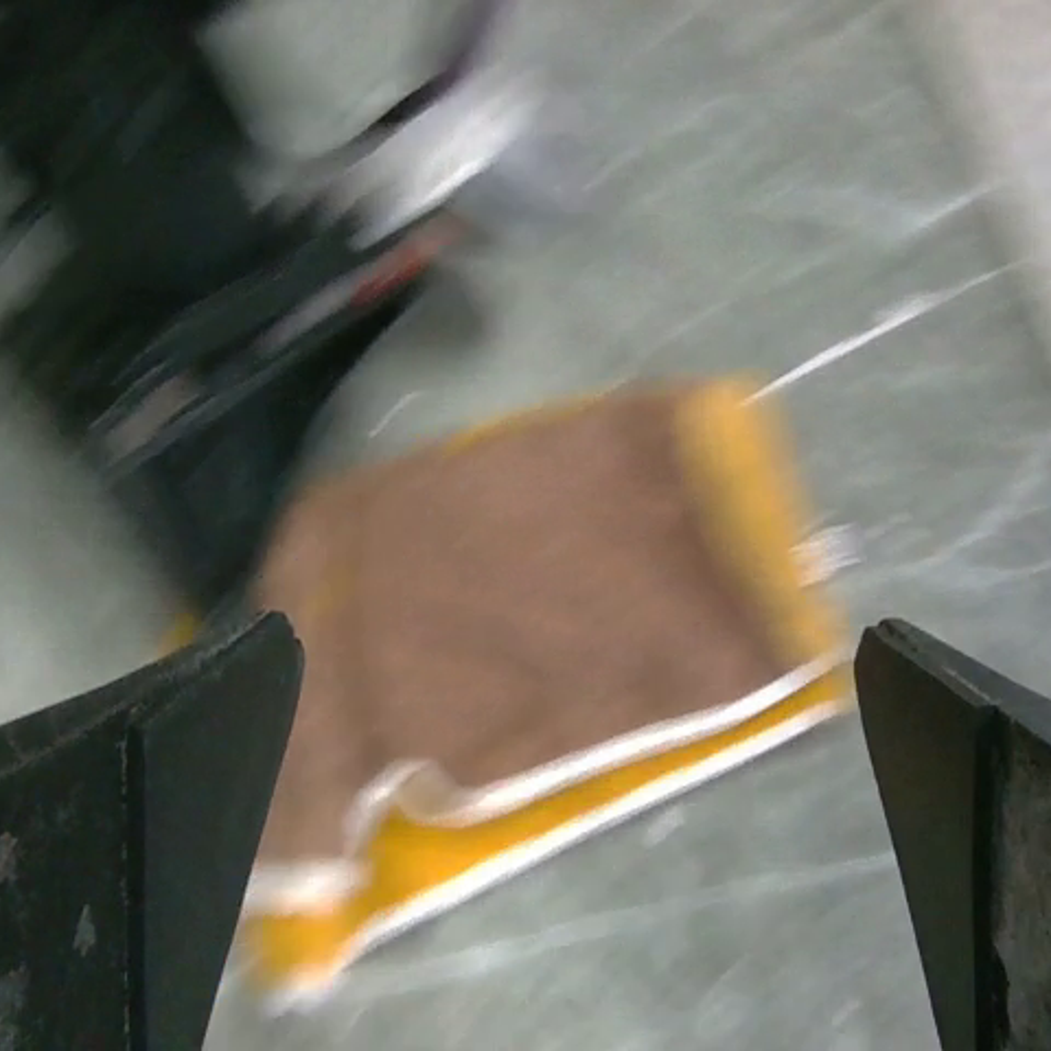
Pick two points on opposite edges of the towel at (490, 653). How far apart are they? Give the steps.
True size ≈ 13.3 cm
Edges: (388, 463), (587, 833)
Size in the image = √((587 − 388)² + (833 − 463)²) = 420 px
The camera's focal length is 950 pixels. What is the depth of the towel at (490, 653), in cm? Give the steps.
Distance from the camera = focal length × true size / size in the image = 950 × 13.3 / 420 = 30.1 cm
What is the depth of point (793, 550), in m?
0.318
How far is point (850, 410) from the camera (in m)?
0.376
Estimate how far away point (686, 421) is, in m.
0.312
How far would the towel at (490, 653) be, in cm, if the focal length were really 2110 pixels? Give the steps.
Distance from the camera = focal length × true size / size in the image = 2110 × 13.3 / 420 = 66.8 cm
